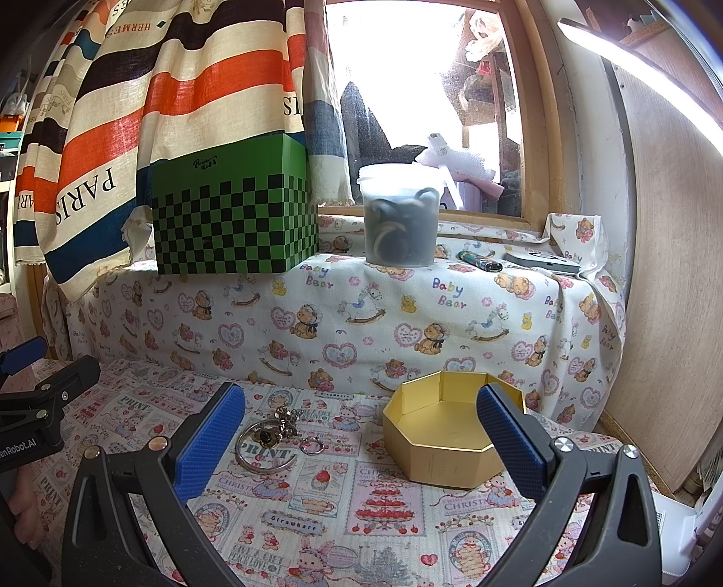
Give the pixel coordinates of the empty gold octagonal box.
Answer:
[445,444]

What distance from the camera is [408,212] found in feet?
0.851

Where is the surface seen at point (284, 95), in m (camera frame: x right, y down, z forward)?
(-0.113, -0.306, 0.310)

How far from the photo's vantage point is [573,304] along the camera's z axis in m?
0.239

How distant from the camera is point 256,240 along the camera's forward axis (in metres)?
0.243

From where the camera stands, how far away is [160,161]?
279mm

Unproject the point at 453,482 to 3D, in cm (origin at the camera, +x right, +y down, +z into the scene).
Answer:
(6.8, 13.2, 16.6)

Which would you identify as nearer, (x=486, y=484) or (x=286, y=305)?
(x=486, y=484)

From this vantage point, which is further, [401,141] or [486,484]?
[401,141]

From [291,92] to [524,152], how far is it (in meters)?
0.382

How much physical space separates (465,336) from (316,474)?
19.5 cm

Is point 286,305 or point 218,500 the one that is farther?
point 286,305

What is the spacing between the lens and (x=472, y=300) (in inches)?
10.05

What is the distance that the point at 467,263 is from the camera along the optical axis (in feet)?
1.044

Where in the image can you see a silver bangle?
[265, 451]

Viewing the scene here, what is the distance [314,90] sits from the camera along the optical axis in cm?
23.3

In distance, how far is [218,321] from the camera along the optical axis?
298mm

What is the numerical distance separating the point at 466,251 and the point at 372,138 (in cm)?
50.5

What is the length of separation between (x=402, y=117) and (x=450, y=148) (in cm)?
29.1
